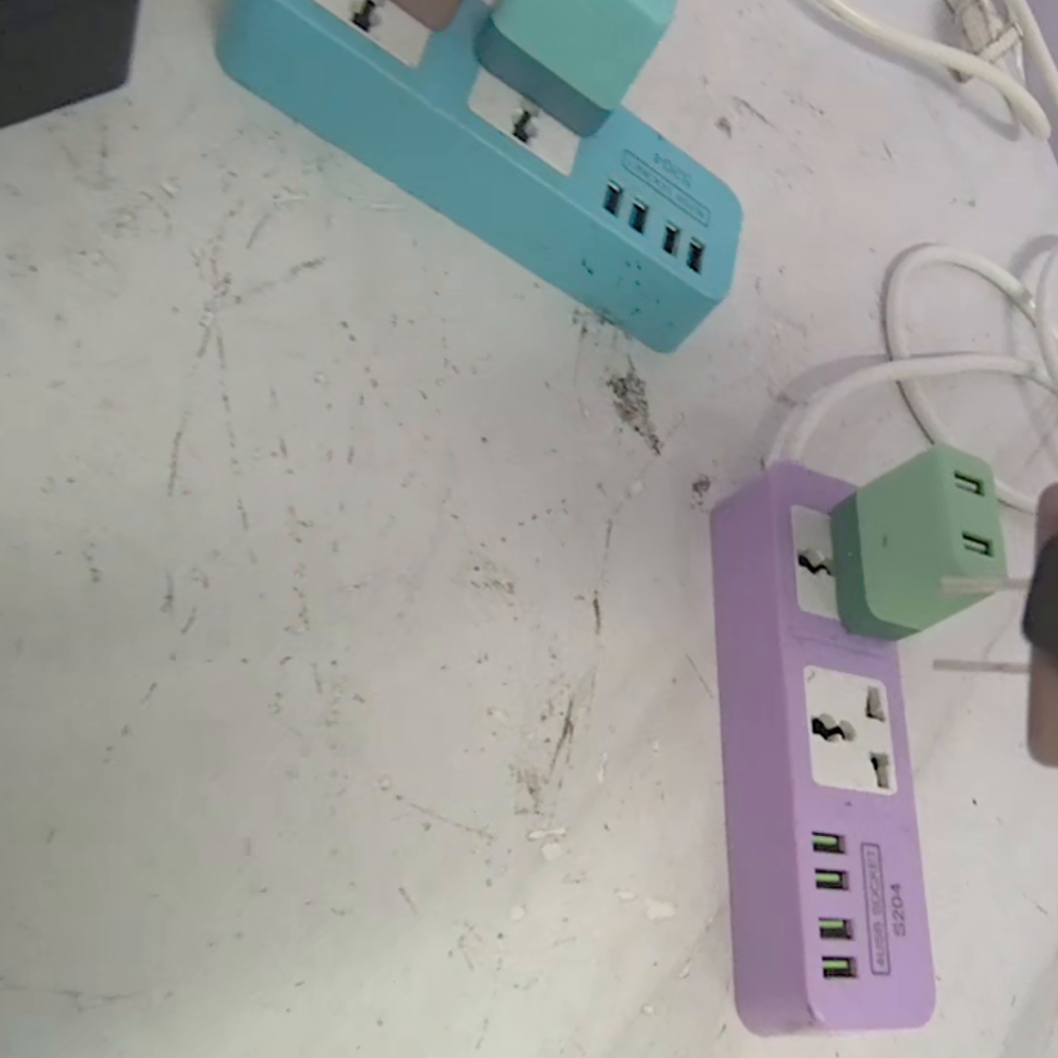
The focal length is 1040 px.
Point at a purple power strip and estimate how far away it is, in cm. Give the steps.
Location: (818, 764)
Edge pixels: (802, 467), (837, 1030)
Size in the image = sqrt((837 - 802)^2 + (1030 - 467)^2) = 564 px
Actual size: about 15.7 cm
Distance = focal length * actual size / size in the image = 1040 * 15.7 / 564 = 29.0 cm
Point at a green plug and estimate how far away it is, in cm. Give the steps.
Location: (920, 529)
Edge pixels: (838, 585), (998, 502)
Size in the image = sqrt((998 - 838)^2 + (585 - 502)^2) = 180 px
Actual size: about 5.2 cm
Distance = focal length * actual size / size in the image = 1040 * 5.2 / 180 = 30.0 cm
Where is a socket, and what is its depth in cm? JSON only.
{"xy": [623, 222], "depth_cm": 31.7}
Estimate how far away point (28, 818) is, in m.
0.212
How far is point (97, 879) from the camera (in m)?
0.215
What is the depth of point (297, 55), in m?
0.280
